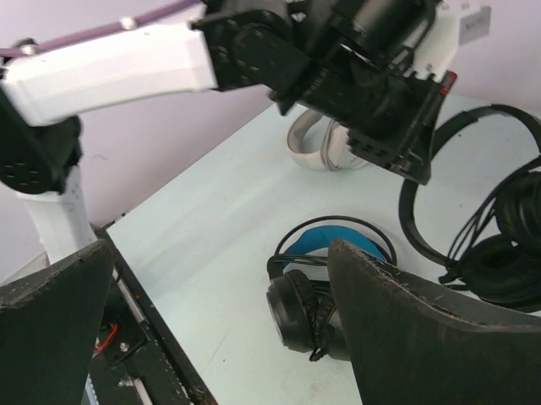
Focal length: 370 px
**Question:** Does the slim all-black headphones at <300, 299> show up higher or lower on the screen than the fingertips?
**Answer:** The slim all-black headphones at <300, 299> is lower in the image.

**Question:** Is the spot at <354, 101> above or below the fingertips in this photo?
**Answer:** In the photo, the spot at <354, 101> is above the fingertips.

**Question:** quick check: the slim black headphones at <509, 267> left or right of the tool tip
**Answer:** That's right.

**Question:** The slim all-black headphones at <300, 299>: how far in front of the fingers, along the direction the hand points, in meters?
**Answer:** Approx. 0.103 m.

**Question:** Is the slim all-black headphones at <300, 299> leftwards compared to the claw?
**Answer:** Nope.

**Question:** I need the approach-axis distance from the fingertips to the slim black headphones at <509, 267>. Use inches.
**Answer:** Around 2.6 in forward.

